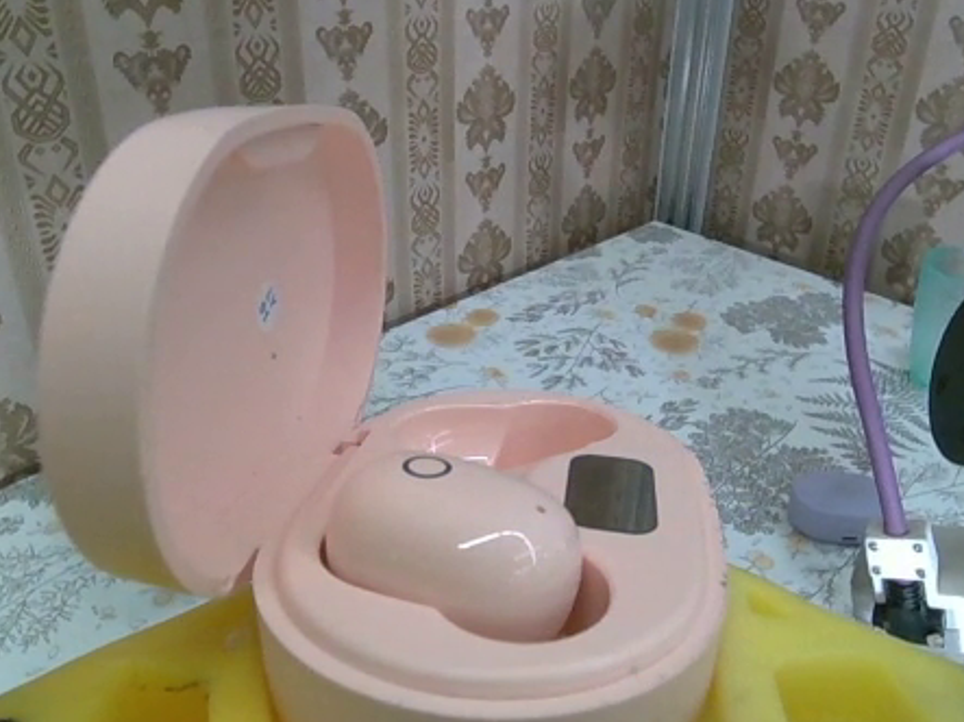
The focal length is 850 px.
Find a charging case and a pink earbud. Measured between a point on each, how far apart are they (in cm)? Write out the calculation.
Charging case: pixel (209, 335), depth: about 7.6 cm
Pink earbud: pixel (462, 538), depth: about 6.3 cm
Difference across the image: about 2.7 cm
Depth difference = 7.6 - 6.3 = 1.3 cm
Straight-line distance = sqrt(difference across the image^2 + depth difference^2) = sqrt(2.7^2 + 1.3^2) = 3.0 cm
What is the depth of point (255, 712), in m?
0.063
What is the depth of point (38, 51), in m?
0.464
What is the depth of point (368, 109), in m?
0.636
